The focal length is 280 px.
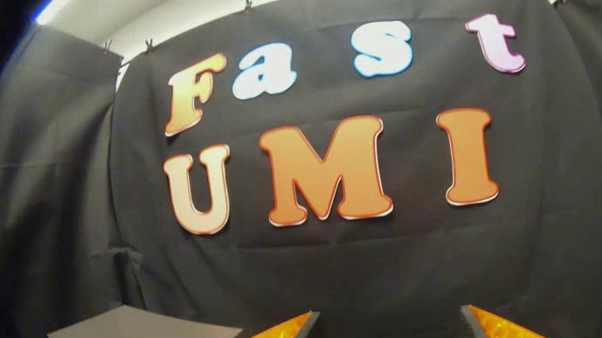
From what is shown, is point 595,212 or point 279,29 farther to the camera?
point 279,29

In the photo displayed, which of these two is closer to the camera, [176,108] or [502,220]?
[502,220]

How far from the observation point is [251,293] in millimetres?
837

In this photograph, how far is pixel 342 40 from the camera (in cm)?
87.2

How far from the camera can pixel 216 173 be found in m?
0.91

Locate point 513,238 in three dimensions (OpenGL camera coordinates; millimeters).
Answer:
(614, -235, -632)

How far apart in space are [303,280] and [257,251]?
0.578ft

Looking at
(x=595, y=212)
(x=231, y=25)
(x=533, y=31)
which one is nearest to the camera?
(x=595, y=212)

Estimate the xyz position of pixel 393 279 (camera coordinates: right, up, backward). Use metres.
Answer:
(0.250, -0.364, -0.718)

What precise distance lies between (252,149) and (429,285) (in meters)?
0.71

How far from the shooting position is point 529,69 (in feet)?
2.20

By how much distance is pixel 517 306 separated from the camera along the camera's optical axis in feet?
1.94

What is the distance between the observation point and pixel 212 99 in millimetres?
965

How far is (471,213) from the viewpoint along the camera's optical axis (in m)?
0.68

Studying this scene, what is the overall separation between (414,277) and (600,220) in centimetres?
72.5

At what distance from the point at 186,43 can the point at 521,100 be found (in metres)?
1.37

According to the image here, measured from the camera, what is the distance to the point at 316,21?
0.92m

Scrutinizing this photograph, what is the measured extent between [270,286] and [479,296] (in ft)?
2.16

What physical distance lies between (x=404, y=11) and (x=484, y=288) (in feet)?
3.72

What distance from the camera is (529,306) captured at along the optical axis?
0.58 meters

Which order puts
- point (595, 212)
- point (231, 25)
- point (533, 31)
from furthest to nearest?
point (231, 25) → point (533, 31) → point (595, 212)

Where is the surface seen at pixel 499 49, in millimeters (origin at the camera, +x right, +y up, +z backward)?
(630, 511, -710)

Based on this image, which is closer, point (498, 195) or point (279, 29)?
point (498, 195)
